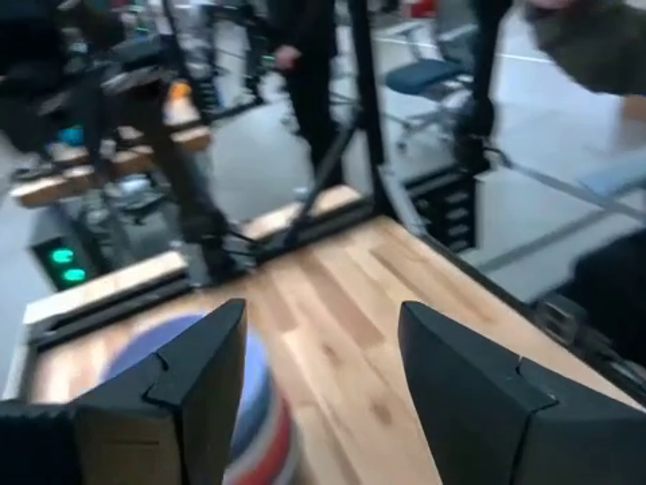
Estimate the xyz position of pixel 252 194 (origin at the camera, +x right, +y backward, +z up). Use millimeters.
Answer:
(-509, -3085, 340)

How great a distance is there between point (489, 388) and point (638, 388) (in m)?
0.591

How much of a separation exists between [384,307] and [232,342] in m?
0.643

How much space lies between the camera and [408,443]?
0.515 meters

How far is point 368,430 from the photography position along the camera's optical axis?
1.764 feet

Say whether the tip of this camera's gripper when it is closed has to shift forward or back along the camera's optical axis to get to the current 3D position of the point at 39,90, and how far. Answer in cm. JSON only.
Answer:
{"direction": "forward", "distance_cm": 22.3}

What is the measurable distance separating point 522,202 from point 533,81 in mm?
2271

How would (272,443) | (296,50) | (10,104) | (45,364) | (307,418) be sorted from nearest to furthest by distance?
1. (10,104)
2. (272,443)
3. (307,418)
4. (45,364)
5. (296,50)

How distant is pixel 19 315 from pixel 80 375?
7.394ft

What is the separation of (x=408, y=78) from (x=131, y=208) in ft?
7.088

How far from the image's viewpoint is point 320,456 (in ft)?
1.699

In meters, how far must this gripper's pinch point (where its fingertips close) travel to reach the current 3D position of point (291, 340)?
0.596

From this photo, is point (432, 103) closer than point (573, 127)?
No

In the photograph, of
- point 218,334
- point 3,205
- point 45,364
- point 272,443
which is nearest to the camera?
point 218,334

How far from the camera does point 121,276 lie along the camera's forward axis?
0.910m

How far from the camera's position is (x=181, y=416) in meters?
0.060

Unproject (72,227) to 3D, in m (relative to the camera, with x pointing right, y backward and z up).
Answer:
(-1.232, -2.042, 0.076)

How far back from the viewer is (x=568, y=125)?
329.7cm

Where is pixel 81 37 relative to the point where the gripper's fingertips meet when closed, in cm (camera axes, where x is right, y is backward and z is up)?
(-20.2, -23.5, 19.0)

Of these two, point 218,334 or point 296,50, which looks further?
point 296,50

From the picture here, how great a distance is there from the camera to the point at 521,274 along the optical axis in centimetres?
208.1

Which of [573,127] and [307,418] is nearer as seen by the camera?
[307,418]

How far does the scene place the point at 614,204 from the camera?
7.908 feet

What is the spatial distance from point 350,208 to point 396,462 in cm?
57.3

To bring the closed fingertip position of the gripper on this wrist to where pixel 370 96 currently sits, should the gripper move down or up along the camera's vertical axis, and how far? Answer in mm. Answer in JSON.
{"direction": "up", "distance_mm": 289}

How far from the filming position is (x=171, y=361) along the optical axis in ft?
0.233

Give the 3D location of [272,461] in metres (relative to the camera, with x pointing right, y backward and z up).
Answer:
(-0.047, -0.392, -0.200)
